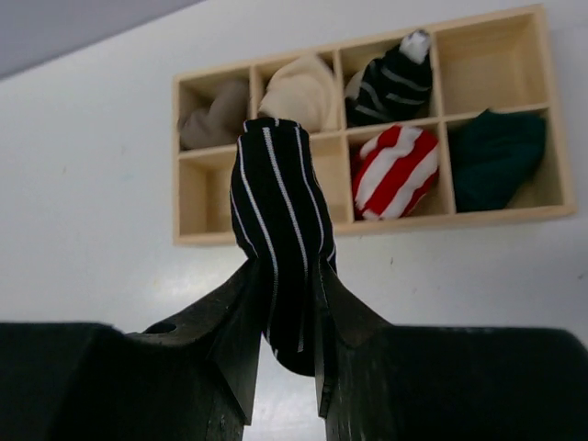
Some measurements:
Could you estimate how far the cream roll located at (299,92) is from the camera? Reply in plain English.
Looking through the camera, the cream roll located at (299,92) is about 30.2 centimeters away.

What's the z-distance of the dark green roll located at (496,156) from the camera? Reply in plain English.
From the viewpoint of this photo, the dark green roll located at (496,156) is 26.3 centimeters away.

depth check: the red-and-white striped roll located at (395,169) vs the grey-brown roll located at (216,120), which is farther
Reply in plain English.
From the camera's viewpoint, the farther of the red-and-white striped roll located at (395,169) and the grey-brown roll located at (216,120) is the grey-brown roll.

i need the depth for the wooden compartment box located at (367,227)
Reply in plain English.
The wooden compartment box located at (367,227) appears at a camera distance of 27.5 centimeters.

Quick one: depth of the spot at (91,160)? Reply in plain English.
The spot at (91,160) lies at roughly 40.9 centimeters from the camera.

